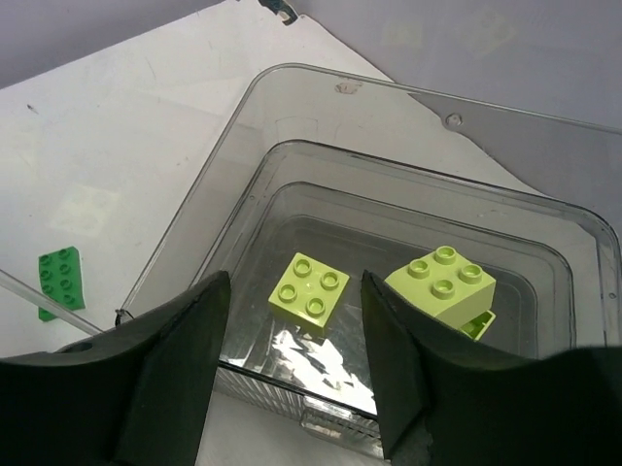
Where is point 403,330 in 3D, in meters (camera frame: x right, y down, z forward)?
(0.022, 0.022, 0.090)

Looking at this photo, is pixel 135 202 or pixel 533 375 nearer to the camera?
pixel 533 375

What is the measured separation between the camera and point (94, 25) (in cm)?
52.7

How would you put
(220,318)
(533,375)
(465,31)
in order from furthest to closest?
(465,31) → (220,318) → (533,375)

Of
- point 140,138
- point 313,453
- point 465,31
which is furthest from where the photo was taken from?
point 140,138

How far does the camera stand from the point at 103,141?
435mm

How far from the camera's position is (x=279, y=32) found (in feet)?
1.759

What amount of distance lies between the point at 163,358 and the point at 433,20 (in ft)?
1.385

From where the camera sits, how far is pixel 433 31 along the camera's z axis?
15.35 inches

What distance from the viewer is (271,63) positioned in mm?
500

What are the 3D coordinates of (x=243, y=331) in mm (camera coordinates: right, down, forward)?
(-56, 76, 312)

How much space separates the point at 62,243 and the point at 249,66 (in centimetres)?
31.0

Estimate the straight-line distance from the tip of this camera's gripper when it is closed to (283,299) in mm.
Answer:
47

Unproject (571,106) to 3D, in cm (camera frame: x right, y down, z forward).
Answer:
(22.0, -11.2, 31.8)

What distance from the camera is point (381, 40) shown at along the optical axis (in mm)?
459

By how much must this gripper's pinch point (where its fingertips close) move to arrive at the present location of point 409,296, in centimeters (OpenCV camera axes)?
(5.1, 1.0, 2.4)

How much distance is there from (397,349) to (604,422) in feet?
0.158

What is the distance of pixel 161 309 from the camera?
0.101m

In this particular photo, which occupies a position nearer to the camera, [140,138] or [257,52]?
[140,138]

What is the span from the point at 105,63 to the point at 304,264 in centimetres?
47.5

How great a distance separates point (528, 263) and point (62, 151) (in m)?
0.492

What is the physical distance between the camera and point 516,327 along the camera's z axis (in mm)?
302

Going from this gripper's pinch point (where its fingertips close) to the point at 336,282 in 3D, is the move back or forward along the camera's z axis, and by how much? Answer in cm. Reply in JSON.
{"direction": "forward", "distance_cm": 4.9}

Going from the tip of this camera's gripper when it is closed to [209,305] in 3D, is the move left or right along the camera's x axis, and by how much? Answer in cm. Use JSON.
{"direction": "left", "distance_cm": 2.2}

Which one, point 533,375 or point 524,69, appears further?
point 524,69

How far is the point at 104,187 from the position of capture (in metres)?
0.401

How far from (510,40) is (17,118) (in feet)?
1.796
